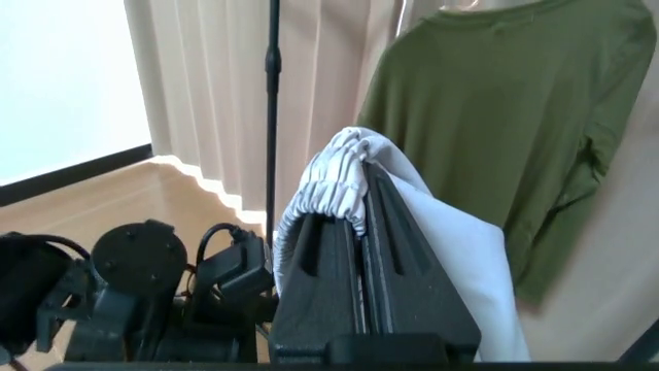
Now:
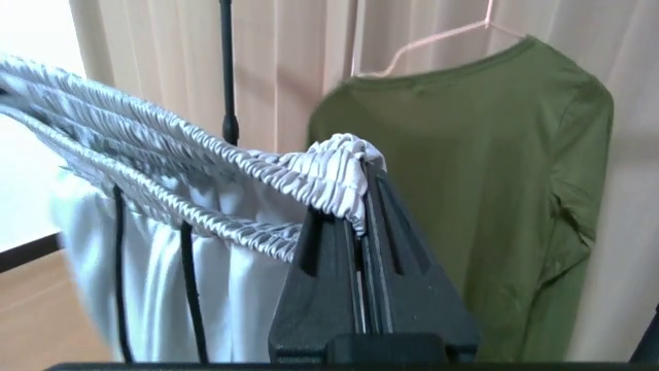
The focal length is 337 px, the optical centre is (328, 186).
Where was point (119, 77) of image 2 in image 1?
[156, 1]
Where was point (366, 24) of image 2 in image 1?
out of view
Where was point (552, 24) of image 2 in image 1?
out of view
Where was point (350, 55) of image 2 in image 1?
out of view
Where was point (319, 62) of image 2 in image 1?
out of view
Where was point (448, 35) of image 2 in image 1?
out of view
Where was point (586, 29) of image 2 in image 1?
out of view
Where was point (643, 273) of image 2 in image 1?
out of view
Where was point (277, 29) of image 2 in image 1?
out of view
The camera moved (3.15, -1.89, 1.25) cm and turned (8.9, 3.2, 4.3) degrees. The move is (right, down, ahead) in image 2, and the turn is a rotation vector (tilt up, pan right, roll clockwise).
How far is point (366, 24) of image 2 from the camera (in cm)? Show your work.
Match in image 1: out of view, so can't triangulate
Depth by eye ≈ 60.2 cm
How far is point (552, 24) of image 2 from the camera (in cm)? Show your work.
Match in image 1: out of view, so can't triangulate
Depth by eye ≈ 49.4 cm
